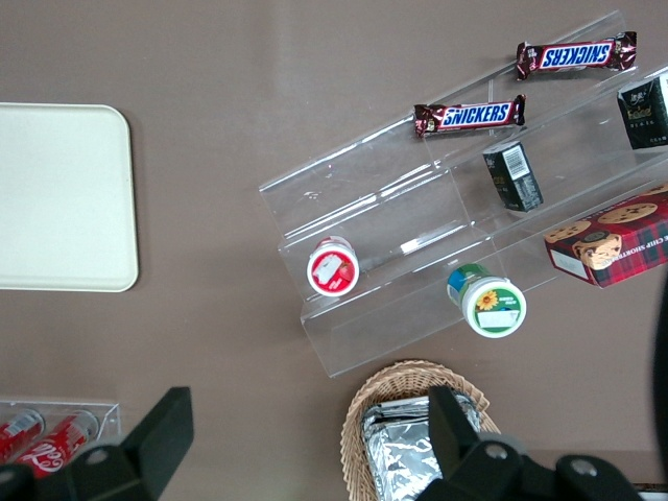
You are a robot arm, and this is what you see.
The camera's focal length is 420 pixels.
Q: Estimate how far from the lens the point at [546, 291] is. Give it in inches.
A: About 23.2 in.
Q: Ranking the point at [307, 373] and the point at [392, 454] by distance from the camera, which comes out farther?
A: The point at [307, 373] lies farther out.
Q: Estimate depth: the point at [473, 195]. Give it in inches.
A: About 22.4 in.
